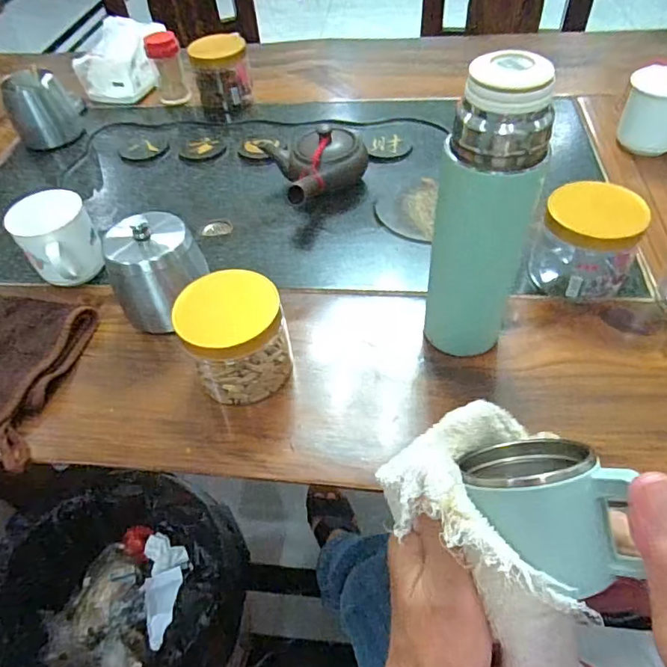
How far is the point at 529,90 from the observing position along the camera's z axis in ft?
0.96

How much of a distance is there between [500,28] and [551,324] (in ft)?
3.75

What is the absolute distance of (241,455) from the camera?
401mm

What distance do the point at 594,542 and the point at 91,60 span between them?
87.9 centimetres

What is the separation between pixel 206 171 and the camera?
68.1 centimetres

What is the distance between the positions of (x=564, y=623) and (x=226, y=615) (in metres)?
0.57

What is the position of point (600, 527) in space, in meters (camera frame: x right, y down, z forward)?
(0.119, 0.086, 0.228)

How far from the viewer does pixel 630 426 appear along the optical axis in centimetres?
39.4

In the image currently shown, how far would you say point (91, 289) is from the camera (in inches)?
21.96

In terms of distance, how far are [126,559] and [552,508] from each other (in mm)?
778

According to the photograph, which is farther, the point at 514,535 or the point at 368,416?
the point at 368,416

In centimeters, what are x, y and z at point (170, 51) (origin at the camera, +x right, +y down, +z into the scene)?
(-23.4, -40.5, 73.6)

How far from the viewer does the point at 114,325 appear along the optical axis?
511 mm

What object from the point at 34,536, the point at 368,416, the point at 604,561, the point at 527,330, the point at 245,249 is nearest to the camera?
the point at 604,561

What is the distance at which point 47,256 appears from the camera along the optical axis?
49.0cm

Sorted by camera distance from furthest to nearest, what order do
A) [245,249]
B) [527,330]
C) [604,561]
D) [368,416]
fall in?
[245,249]
[527,330]
[368,416]
[604,561]

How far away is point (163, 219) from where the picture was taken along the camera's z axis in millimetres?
453

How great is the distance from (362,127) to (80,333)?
0.47 m

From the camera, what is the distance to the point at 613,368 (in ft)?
1.41

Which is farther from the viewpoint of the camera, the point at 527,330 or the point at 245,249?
the point at 245,249

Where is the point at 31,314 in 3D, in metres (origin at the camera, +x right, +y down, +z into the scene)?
(-0.293, -0.018, 0.498)

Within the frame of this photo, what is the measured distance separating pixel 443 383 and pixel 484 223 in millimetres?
145

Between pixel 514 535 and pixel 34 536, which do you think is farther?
pixel 34 536
